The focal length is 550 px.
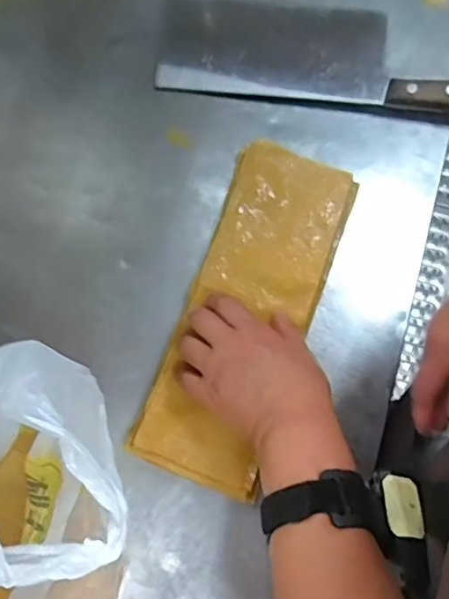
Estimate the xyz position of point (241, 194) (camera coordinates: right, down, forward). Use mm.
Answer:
(16, -96, 507)

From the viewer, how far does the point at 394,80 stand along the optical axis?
546mm

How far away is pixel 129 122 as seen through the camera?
0.55 m

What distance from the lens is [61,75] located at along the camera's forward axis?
0.57m

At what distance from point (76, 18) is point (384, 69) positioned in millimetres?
334

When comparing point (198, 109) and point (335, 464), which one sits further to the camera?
point (198, 109)

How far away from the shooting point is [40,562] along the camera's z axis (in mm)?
259

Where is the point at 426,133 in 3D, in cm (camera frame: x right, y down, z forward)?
(20.3, -16.7, 55.6)

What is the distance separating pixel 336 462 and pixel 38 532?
0.634 feet

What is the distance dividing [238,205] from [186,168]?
72 mm

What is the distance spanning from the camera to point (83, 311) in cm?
50.4

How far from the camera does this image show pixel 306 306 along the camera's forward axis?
0.49 metres

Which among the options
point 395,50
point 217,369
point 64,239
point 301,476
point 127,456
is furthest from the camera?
point 395,50

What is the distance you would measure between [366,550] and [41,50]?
55.2cm

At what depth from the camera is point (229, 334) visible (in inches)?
16.78

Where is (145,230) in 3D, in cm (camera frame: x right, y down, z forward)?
(-7.5, -6.6, 52.3)

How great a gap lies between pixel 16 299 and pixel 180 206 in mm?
173

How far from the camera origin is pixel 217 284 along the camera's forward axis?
48.8 centimetres

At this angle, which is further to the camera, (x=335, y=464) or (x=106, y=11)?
(x=106, y=11)

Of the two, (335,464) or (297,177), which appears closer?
(335,464)

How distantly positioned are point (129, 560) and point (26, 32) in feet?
1.73

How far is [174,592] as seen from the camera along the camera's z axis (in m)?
0.44

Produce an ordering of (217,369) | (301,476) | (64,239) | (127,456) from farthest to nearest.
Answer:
1. (64,239)
2. (127,456)
3. (217,369)
4. (301,476)
